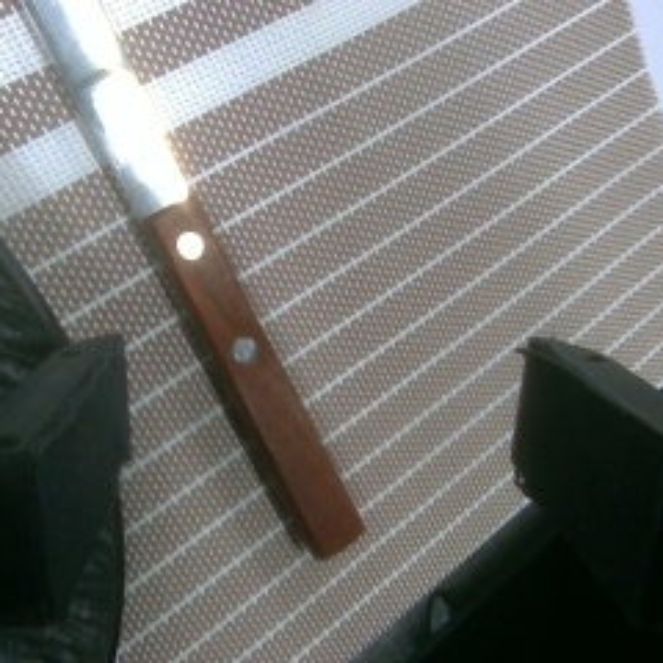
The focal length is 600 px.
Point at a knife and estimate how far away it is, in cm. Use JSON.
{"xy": [122, 128], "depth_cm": 12.9}
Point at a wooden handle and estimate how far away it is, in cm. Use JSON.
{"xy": [252, 379], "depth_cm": 14.1}
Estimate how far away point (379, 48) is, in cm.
15.3
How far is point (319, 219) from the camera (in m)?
0.152
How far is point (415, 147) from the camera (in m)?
0.161
